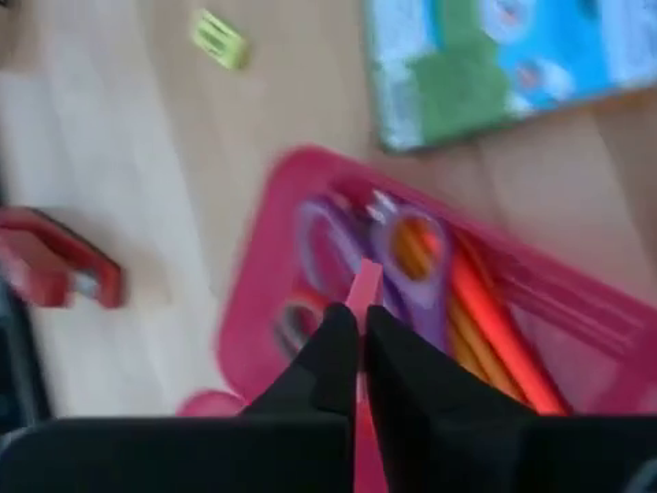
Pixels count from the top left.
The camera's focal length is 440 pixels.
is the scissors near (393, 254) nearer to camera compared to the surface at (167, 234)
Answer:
Yes
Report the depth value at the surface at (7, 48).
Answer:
45.0cm
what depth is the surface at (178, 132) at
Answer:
30.7cm
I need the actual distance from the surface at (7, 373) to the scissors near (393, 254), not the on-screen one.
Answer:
256.5cm
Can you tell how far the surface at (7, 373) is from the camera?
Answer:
211.0cm
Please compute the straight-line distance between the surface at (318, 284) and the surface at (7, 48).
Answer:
45.9cm
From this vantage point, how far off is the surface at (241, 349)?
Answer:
24.9cm
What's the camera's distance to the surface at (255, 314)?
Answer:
24.7cm
